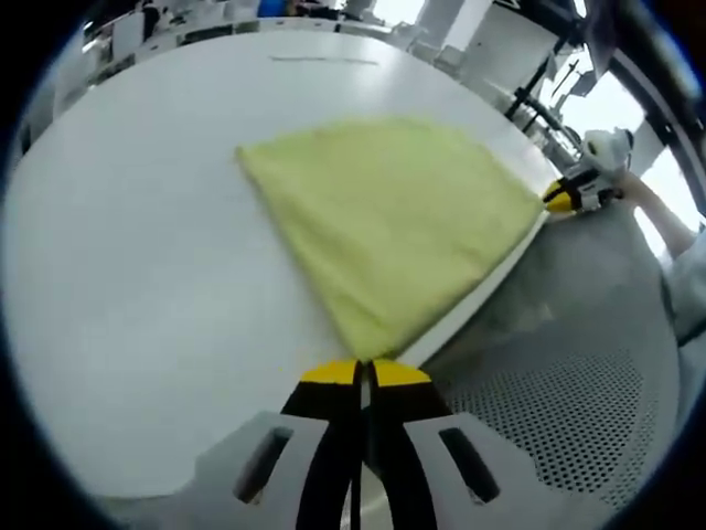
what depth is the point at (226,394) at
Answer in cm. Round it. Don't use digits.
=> Ten centimetres.
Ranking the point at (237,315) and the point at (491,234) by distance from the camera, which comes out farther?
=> The point at (491,234).
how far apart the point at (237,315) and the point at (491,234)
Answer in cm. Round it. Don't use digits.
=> Twenty-four centimetres.
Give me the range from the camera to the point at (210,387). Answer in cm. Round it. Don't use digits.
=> Ten centimetres.
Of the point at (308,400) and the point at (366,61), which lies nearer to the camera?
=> The point at (308,400).
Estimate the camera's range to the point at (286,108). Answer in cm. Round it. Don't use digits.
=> Twenty-four centimetres.
